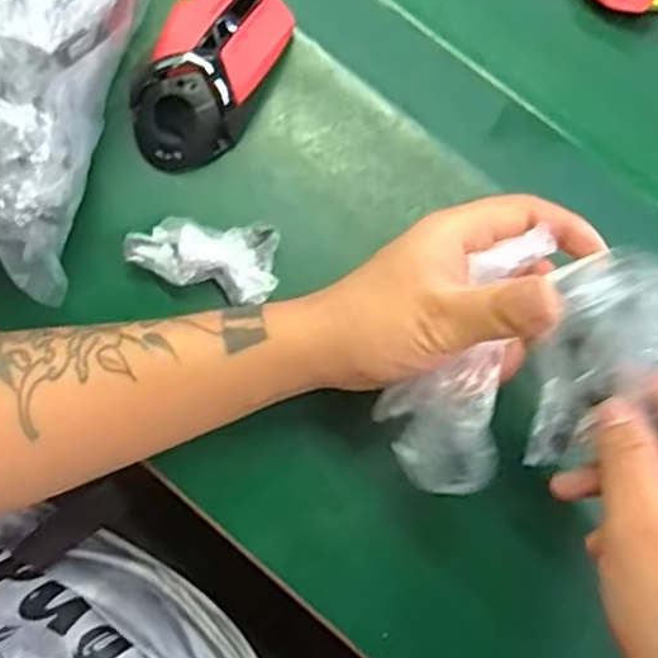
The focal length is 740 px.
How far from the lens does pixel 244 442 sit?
1.349ft

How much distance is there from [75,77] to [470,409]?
25.2 centimetres

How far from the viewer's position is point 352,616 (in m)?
0.40

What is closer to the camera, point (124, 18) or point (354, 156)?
point (124, 18)

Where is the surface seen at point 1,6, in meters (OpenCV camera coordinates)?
(-0.149, -0.147, 0.321)

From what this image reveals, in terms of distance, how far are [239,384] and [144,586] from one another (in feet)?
0.55

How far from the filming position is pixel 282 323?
1.171 feet

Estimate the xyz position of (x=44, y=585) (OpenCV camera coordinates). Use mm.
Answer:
(-146, 131, 383)

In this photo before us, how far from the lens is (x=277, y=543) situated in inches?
16.04

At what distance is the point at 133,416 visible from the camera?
36.2 centimetres

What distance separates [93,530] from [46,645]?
11.0 centimetres

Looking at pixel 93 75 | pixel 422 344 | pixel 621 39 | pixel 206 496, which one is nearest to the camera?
pixel 422 344

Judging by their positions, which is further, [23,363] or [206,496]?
[206,496]

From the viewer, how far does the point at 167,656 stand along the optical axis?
413 millimetres

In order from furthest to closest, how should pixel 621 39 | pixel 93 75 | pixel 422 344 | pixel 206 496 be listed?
pixel 621 39 > pixel 206 496 > pixel 93 75 > pixel 422 344

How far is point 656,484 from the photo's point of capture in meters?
0.30

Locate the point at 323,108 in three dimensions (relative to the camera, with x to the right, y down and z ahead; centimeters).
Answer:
(-0.3, -13.2, 43.4)

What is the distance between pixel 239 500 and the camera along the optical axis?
410 mm

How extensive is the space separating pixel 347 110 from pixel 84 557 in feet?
1.00

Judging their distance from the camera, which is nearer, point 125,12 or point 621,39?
point 125,12

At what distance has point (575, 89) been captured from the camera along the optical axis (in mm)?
462

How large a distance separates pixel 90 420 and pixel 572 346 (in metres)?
0.23

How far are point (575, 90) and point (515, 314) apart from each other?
220 millimetres
